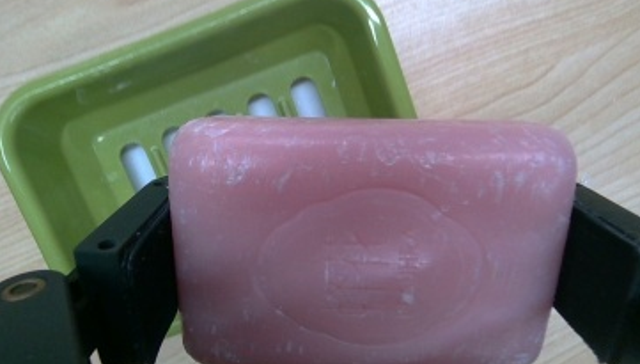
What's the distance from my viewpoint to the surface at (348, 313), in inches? Its depth is about 3.0 inches.
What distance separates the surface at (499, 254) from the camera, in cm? It's about 7.3 centimetres away.
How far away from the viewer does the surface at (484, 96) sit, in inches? About 6.3 inches from the camera.
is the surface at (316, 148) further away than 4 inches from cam No.
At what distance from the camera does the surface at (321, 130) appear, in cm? Estimated at 6.9 centimetres.
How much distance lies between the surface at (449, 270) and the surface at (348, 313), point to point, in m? Straight line: 0.021 metres.
